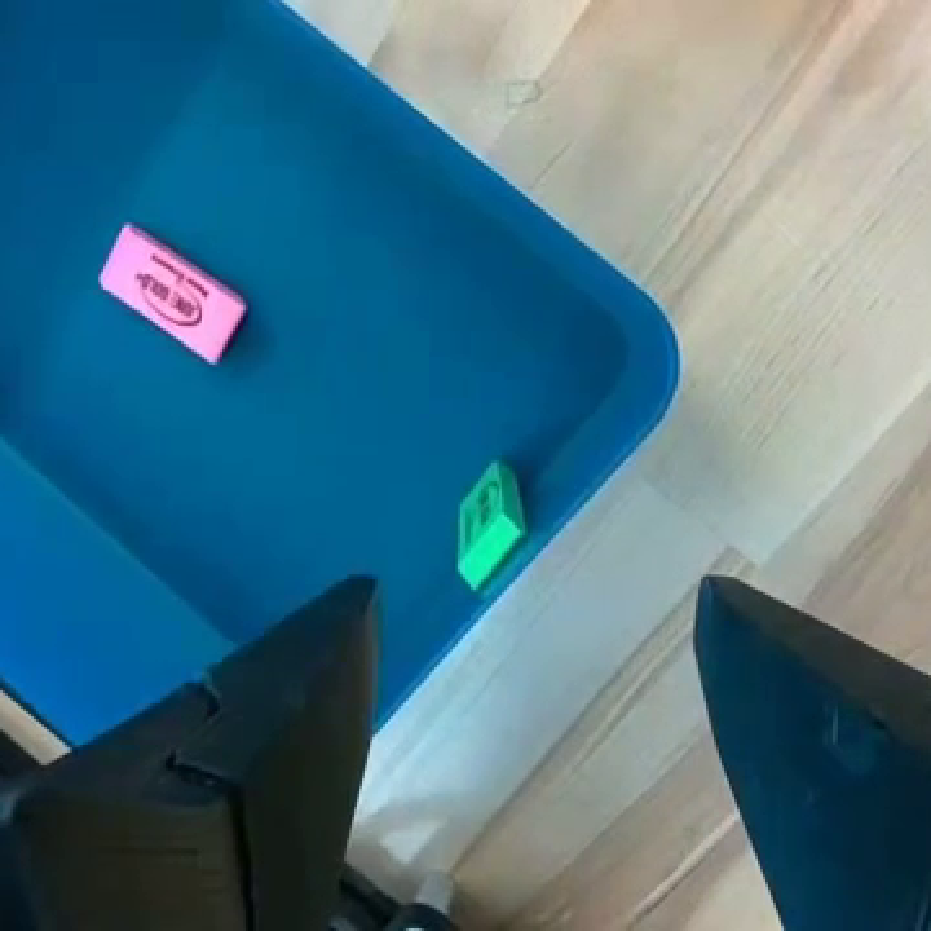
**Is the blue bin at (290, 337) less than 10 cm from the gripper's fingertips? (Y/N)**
N

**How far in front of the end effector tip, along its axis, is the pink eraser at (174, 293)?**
16 cm more.

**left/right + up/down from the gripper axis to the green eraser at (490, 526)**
It's 1 cm left and 3 cm down in the gripper's frame.

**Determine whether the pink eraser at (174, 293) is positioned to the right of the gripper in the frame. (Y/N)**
N

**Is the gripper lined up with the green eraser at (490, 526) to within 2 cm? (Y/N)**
N

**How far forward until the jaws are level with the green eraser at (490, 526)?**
Approx. 10 cm.

